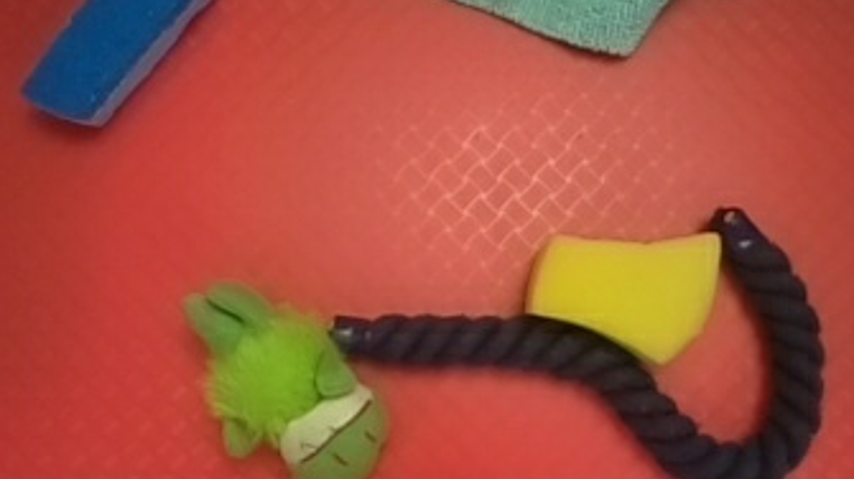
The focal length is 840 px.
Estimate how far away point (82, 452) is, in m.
0.276
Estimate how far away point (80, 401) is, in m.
0.278
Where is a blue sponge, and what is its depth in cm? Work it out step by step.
Position in the image: (123, 29)
Endpoints: (83, 3), (157, 65)
Span in the image = √((157 − 83)² + (65 − 3)²) = 97 px
Physical span ≈ 3.0 cm
Distance from the camera = focal length × physical span / span in the image = 840 × 3.0 / 97 = 26.0 cm
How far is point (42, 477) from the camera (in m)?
0.275
